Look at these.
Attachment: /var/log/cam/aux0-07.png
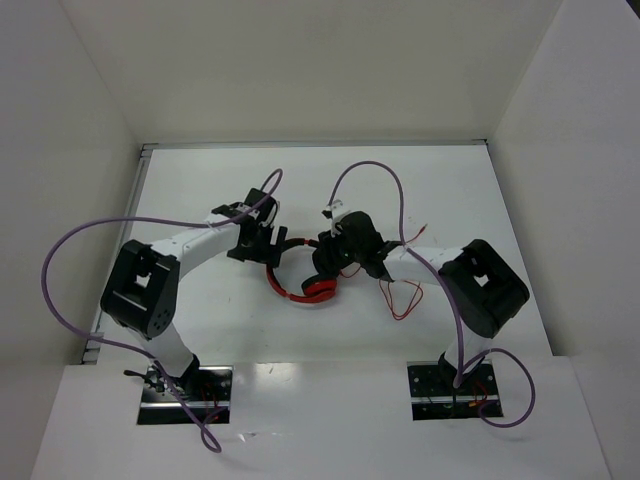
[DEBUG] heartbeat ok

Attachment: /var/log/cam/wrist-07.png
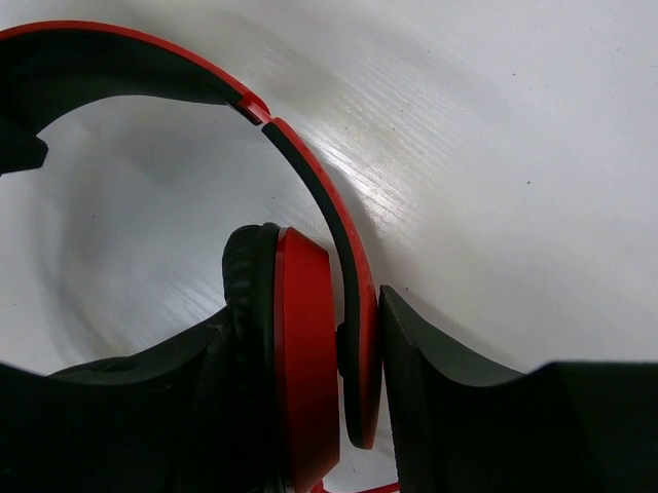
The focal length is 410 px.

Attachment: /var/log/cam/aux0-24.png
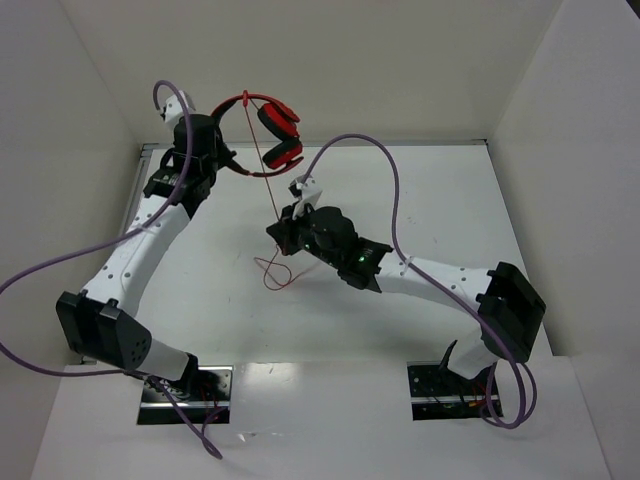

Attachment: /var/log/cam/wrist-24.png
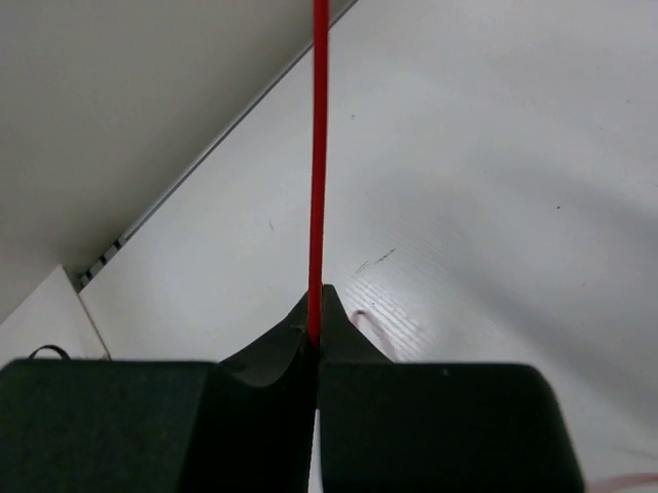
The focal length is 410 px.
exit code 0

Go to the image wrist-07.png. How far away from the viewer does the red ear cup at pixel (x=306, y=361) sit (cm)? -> Approx. 10.7 centimeters
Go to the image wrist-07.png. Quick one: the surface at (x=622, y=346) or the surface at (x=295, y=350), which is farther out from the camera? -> The surface at (x=622, y=346)
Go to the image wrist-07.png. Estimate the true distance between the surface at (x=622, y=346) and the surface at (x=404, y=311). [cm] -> Approx. 10.3 centimeters
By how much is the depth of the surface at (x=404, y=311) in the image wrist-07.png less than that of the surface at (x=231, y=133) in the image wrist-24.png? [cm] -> 45.7 centimeters
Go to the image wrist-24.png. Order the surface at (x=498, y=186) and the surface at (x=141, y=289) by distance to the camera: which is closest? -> The surface at (x=498, y=186)
